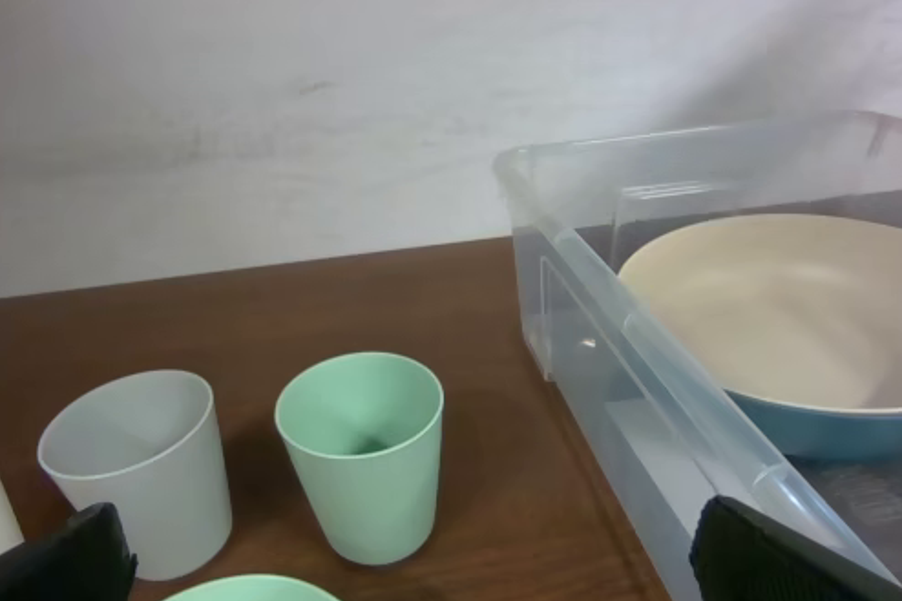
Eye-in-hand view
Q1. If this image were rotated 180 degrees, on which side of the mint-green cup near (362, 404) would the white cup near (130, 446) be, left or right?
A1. right

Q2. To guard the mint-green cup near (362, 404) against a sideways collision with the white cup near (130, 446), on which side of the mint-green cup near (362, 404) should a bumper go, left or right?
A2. left

